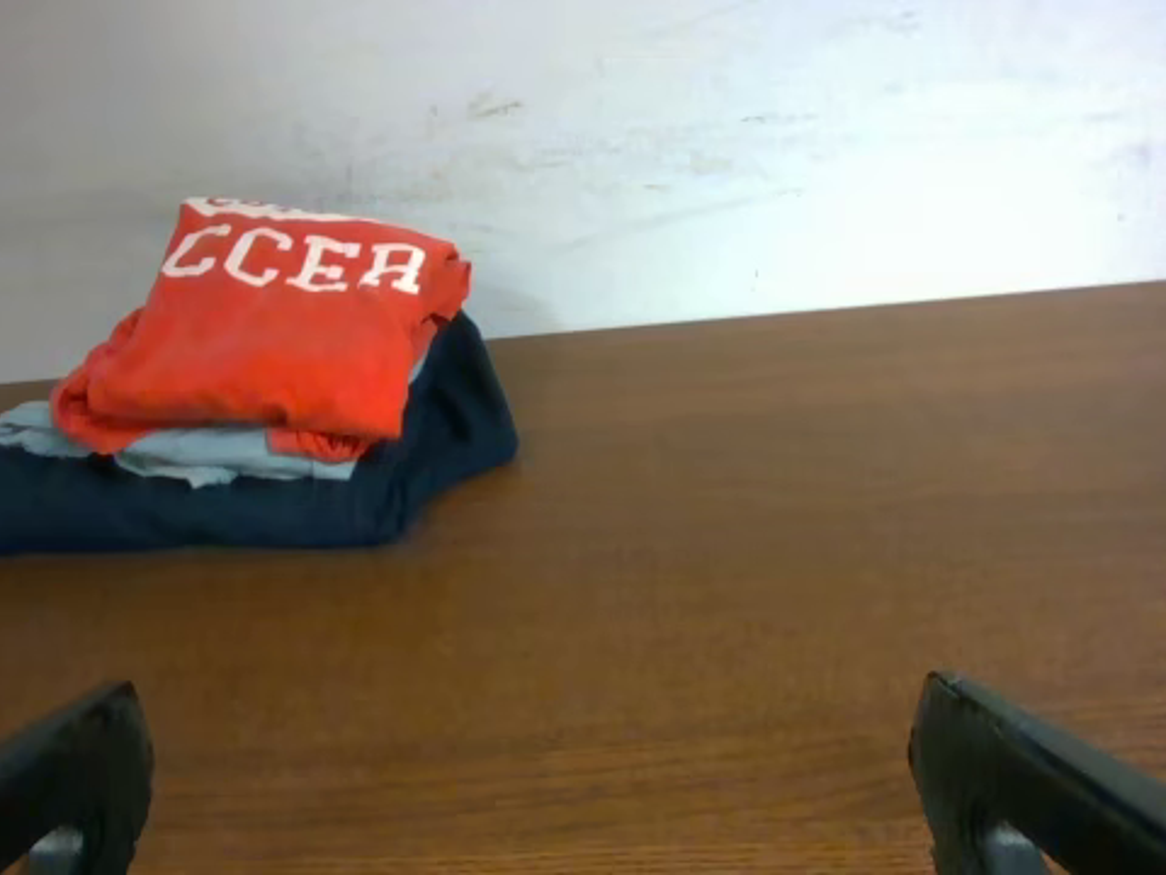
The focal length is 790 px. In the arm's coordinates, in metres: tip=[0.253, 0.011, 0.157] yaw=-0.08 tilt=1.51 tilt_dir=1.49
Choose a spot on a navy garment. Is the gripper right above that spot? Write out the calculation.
Navy garment: pixel (25, 501)
Going straight down, the gripper lands: below the picture
Offset right in the picture ≈ -0.281 m
Offset up in the picture ≈ 0.273 m
Picture right, in the arm's axes = (cos(yaw), sin(yaw)) = (cos(-0.08), sin(-0.08)) = (0.997, -0.080)
Picture up, in the arm's axes = (-sin(yaw), cos(yaw)) = (0.080, 0.997)
Move = offset right * picture right + offset up * picture up = -0.281 * (0.997, -0.080) + 0.273 * (0.080, 0.997) = (-0.258, 0.295) m
Target = tip + move = (0.253, 0.011) + (-0.258, 0.295) = (-0.005, 0.306) m
Length of the move = sqrt((-0.258)^2 + 0.295^2) = 0.392 m
Lined up (within 0.02 m)? 0.392 >= 0.02, so no
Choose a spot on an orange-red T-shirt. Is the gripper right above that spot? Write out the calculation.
Orange-red T-shirt: pixel (300, 305)
Going straight down, the gripper lands: below the picture
Offset right in the picture ≈ -0.132 m
Offset up in the picture ≈ 0.336 m
Picture right, in the arm's axes = (cos(yaw), sin(yaw)) = (cos(-0.08), sin(-0.08)) = (0.997, -0.080)
Picture up, in the arm's axes = (-sin(yaw), cos(yaw)) = (0.080, 0.997)
Move = offset right * picture right + offset up * picture up = -0.132 * (0.997, -0.080) + 0.336 * (0.080, 0.997) = (-0.105, 0.346) m
Target = tip + move = (0.253, 0.011) + (-0.105, 0.346) = (0.148, 0.357) m
Length of the move = sqrt((-0.105)^2 + 0.346^2) = 0.362 m
Lined up (within 0.02 m)? 0.362 >= 0.02, so no
